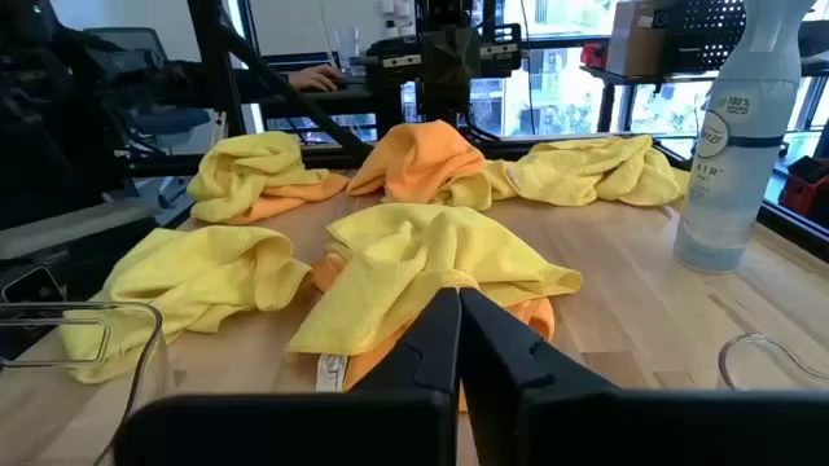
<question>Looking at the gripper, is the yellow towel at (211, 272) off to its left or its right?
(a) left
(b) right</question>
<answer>(a)</answer>
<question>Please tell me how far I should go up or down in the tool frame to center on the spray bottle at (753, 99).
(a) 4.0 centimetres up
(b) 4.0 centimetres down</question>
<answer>(a)</answer>
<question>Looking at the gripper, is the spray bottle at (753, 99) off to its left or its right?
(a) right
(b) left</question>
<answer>(a)</answer>
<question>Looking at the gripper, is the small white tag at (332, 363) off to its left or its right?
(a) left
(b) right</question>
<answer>(a)</answer>
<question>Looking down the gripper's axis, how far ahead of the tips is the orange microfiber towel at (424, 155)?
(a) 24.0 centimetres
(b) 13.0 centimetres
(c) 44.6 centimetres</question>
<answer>(c)</answer>
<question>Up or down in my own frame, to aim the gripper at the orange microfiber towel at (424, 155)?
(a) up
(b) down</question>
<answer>(b)</answer>
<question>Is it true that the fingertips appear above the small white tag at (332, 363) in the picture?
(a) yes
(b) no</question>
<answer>(a)</answer>
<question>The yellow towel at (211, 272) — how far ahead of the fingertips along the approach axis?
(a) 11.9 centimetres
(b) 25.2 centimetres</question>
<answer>(b)</answer>
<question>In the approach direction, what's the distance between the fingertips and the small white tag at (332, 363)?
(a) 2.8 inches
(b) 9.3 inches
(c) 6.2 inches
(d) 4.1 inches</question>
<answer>(c)</answer>
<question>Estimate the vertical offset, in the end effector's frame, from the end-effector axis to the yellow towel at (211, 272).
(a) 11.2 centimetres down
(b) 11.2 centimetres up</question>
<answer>(a)</answer>
